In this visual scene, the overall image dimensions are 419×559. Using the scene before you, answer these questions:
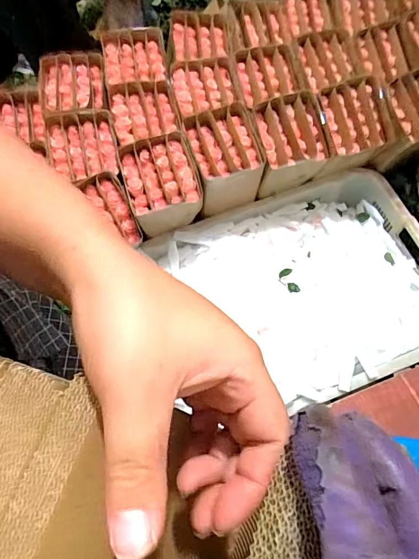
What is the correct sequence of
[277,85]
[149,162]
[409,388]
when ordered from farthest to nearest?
[277,85] → [149,162] → [409,388]

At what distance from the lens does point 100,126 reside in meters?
0.852

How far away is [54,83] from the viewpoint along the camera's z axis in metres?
0.890

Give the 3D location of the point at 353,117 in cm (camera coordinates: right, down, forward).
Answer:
(31.9, -35.8, 84.6)

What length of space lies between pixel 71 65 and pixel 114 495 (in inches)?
39.80

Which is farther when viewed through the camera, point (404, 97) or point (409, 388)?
point (404, 97)

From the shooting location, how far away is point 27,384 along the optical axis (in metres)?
0.154

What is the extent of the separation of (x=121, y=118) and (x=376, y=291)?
2.294 ft

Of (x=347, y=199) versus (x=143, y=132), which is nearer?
(x=143, y=132)

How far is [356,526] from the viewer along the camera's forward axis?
96 millimetres

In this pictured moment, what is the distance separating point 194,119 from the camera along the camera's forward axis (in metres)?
0.823

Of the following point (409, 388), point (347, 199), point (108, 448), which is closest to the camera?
point (108, 448)

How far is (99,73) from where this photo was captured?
909 mm

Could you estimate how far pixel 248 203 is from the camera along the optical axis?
3.073 ft

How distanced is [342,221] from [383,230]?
10.8 cm

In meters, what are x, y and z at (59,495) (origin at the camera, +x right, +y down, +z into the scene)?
(-0.055, 0.080, 0.140)

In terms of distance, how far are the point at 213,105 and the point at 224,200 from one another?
0.210 m

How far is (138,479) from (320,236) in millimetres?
883

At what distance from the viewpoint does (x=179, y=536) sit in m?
0.209

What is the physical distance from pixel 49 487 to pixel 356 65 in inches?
41.30

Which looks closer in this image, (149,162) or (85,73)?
(149,162)

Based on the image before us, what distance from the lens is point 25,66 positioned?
106.7cm

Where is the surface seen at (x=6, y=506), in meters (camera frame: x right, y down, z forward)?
(-0.074, 0.083, 0.139)
